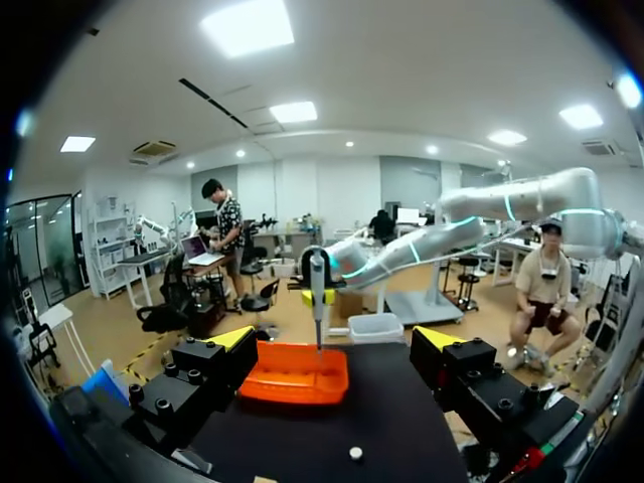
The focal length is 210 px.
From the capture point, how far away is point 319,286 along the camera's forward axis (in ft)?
1.34

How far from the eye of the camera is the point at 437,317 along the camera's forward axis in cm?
199.6

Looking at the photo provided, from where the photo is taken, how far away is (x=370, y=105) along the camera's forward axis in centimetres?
241.6

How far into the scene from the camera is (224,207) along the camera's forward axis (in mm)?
2068

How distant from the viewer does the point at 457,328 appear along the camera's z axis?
6.179 ft

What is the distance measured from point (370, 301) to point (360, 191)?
3259 mm

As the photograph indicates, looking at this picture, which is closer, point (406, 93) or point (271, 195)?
point (406, 93)

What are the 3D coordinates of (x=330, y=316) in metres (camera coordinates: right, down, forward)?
(-0.017, 0.731, 2.340)

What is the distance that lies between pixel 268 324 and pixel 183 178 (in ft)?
18.04

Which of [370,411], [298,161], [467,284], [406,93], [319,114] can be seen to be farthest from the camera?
[298,161]

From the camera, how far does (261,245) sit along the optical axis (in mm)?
3898

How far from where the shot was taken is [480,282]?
10.120 feet

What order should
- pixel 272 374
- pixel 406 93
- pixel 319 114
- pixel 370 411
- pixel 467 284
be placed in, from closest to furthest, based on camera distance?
pixel 370 411, pixel 272 374, pixel 406 93, pixel 467 284, pixel 319 114

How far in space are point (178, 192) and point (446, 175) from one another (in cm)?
750.0

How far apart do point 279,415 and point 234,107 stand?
306.9cm

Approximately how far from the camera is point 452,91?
1674 millimetres

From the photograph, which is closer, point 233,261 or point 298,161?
point 233,261

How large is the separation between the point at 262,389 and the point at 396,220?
504.8 centimetres

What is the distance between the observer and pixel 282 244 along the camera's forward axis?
414.4cm

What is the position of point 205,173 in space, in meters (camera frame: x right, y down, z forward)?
(-3.645, -2.260, 5.089)

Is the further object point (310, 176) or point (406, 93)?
point (310, 176)

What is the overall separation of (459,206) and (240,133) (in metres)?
3.79

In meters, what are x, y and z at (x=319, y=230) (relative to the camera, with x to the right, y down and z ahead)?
(-0.265, -0.438, 4.479)
